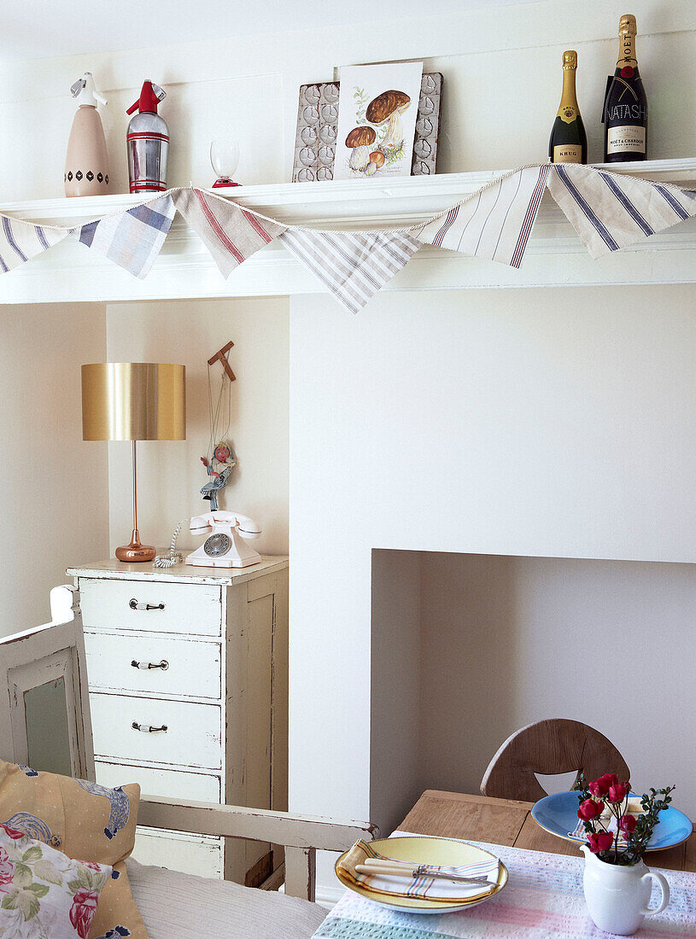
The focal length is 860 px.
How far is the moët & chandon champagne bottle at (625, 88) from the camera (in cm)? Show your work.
Edge pixels: (625, 14), (625, 162)
Actual span ≈ 32.0 cm
Apparent span = 162 - 14 = 148 px
Depth = focal length × actual span / apparent span = 860 × 32.0 / 148 = 185.9 cm
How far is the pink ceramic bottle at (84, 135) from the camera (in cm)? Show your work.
Edge pixels: (86, 73), (86, 196)
Actual span ≈ 32.2 cm
Apparent span = 196 - 73 = 123 px
Depth = focal length × actual span / apparent span = 860 × 32.2 / 123 = 225.1 cm
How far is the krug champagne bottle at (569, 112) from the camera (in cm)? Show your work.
Edge pixels: (568, 50), (567, 163)
Actual span ≈ 25.1 cm
Apparent span = √((568 - 567)² + (163 - 50)²) = 113 px
Depth = focal length × actual span / apparent span = 860 × 25.1 / 113 = 191.0 cm
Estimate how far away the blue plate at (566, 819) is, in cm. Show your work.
Edge pixels: (531, 809), (691, 834)
Actual span ≈ 28.8 cm
Apparent span = √((691 - 531)² + (834 - 809)²) = 162 px
Depth = focal length × actual span / apparent span = 860 × 28.8 / 162 = 152.9 cm
